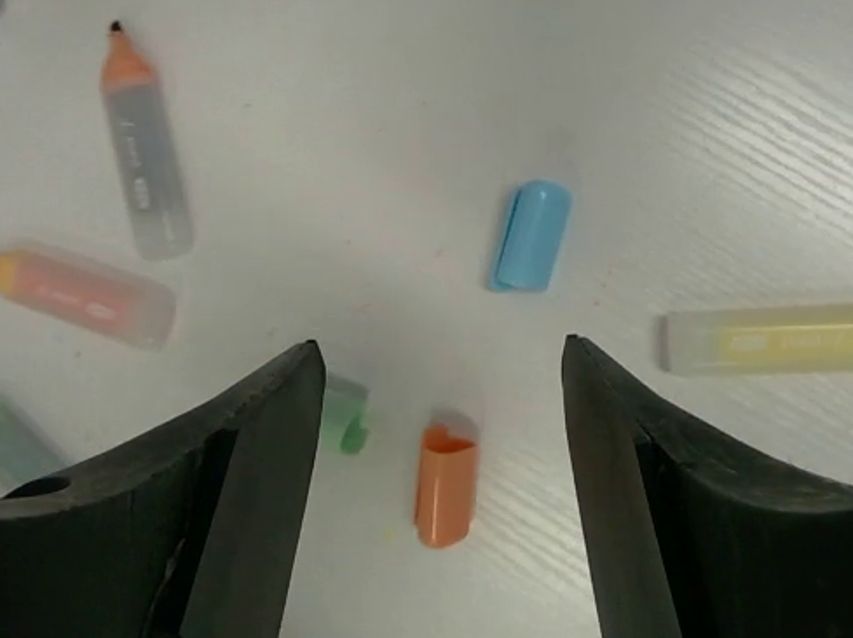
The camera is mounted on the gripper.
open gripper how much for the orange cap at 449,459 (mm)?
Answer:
about 24mm
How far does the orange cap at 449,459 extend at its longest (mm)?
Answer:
about 44mm
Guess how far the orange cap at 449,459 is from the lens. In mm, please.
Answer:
about 269mm
